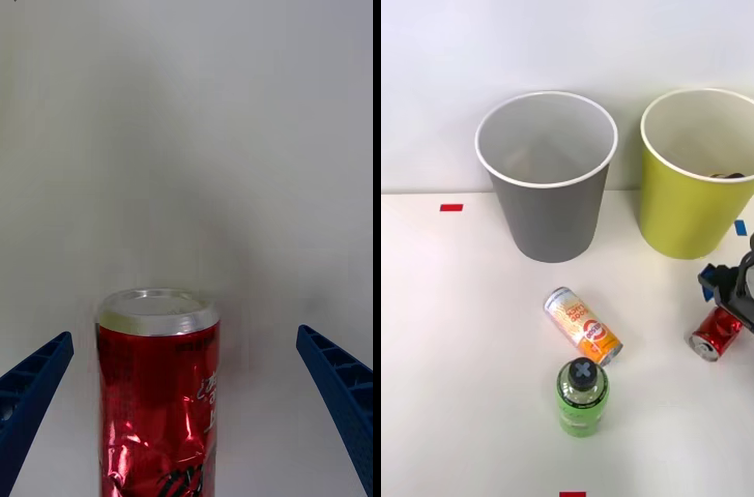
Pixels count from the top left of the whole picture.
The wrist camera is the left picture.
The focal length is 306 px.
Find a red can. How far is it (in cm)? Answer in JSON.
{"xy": [159, 397], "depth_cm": 10.8}
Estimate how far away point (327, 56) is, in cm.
13.9
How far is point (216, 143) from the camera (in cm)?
14.7
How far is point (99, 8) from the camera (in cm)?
14.6
